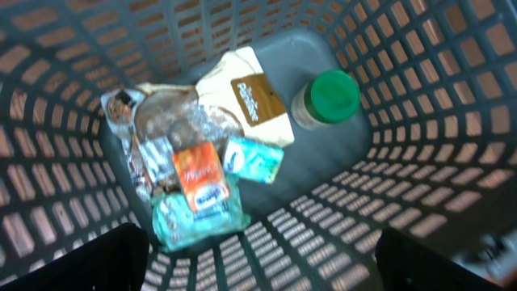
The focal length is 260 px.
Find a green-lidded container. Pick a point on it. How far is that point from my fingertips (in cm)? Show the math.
Where the fingertips would meet: pixel (256, 239), depth ≈ 9.5 cm
Green-lidded container: pixel (327, 99), depth ≈ 32.0 cm
Forward = object depth − fingertip depth = 32.0 − 9.5 = 22.5 cm
Right of the fingertips ≈ 8.4 cm
Down from the fingertips ≈ -9.0 cm
Distance = √(forward² + right² + down²) = √(22.5² + 8.4² + (-9.0)²) = 25.6 cm
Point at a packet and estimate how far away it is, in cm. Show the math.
Position in the image: (196, 162)
Edge pixels: (191, 148), (211, 205)
Span in the image = √((211 − 191)² + (205 − 148)²) = 60 px
True span ≈ 7.4 cm
Distance = focal length × true span / span in the image = 260 × 7.4 / 60 = 32.1 cm
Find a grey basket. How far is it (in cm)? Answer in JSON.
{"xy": [408, 169], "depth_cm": 29.7}
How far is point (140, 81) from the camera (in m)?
0.33
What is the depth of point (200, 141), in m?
0.35
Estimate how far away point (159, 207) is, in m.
0.34
